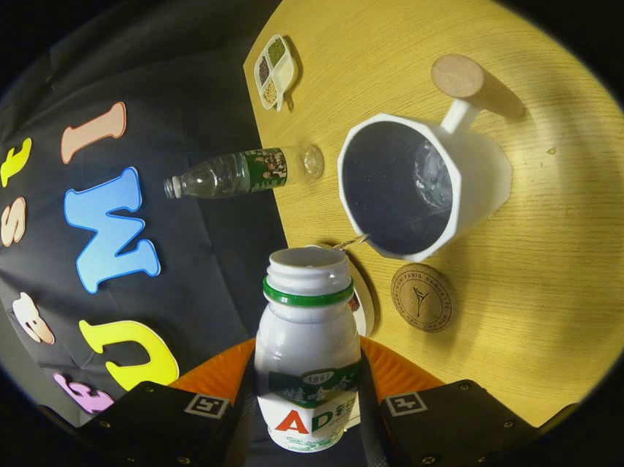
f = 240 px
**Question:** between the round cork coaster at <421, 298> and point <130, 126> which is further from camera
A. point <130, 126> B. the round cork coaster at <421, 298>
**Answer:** A

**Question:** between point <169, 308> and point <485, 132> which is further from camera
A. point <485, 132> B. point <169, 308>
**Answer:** B

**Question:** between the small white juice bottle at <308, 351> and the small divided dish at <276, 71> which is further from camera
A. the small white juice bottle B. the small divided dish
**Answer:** B

